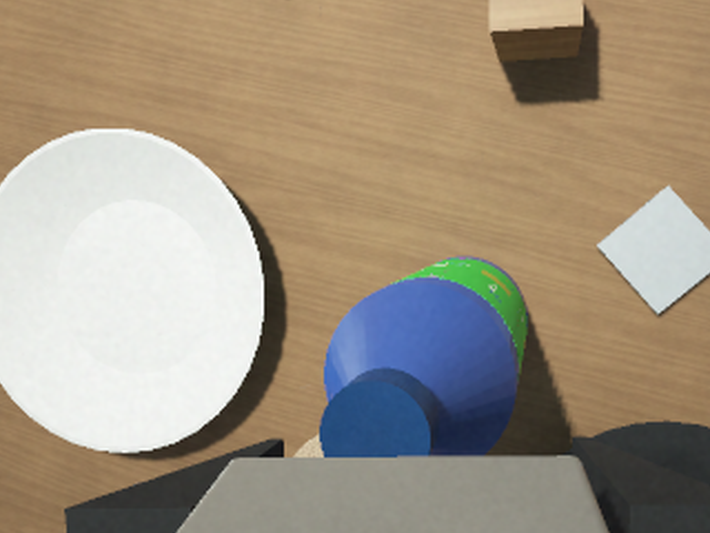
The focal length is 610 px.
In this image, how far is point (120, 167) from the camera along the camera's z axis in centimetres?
37.4

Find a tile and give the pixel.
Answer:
[664,249]

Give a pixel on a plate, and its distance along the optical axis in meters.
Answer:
(116, 289), 0.393 meters

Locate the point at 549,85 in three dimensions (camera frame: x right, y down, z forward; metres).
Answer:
(0.102, -0.096, 0.308)

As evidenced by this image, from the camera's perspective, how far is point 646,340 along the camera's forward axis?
30.4 centimetres

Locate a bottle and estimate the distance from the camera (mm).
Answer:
(435, 356), 185 mm

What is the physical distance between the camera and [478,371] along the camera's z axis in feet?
0.627

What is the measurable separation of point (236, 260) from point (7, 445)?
0.203 m

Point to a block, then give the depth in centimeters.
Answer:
[535,3], 25.5 centimeters

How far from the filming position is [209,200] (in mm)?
355

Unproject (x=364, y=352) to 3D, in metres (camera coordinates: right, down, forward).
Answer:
(0.004, 0.026, 0.193)

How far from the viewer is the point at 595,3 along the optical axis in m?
0.297

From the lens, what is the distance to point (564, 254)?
0.313 meters

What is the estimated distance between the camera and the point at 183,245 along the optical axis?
14.83 inches

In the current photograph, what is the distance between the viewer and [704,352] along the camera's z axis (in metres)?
0.295
